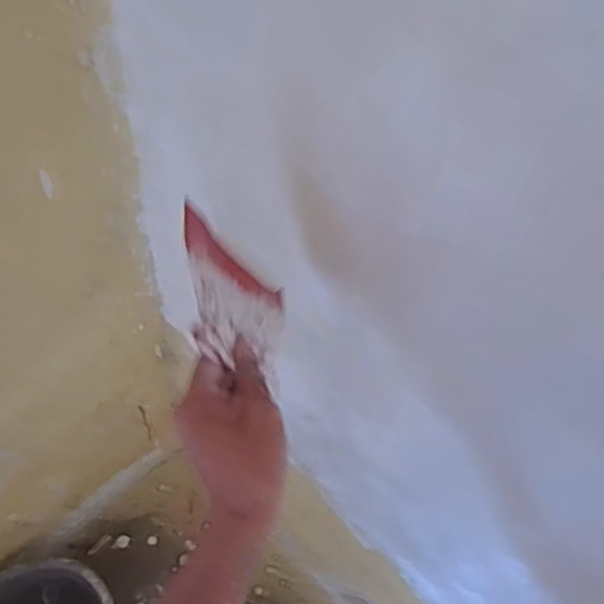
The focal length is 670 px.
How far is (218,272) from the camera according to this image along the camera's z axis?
19.52 inches

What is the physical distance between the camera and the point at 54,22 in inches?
22.90

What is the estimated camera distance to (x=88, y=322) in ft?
2.841

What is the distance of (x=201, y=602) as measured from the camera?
417 mm

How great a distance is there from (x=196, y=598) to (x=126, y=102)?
0.464m

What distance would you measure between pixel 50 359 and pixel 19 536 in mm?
541

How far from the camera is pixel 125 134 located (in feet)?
2.320

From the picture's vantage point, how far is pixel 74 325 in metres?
0.851

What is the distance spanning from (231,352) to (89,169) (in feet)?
1.025

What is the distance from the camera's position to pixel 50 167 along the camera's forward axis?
0.672m

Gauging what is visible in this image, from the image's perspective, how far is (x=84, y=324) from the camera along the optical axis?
0.864m

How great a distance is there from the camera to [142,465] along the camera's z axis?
4.453 feet

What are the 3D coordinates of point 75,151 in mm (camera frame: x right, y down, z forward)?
(-205, -130, 678)

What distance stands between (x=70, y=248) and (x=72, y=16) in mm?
246

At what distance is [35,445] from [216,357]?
0.650 meters

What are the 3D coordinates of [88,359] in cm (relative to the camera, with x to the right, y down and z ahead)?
(-28.6, 8.3, 94.0)

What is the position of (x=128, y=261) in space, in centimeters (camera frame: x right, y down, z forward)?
(-20.1, -4.0, 83.6)

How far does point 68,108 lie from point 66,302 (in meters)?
0.249
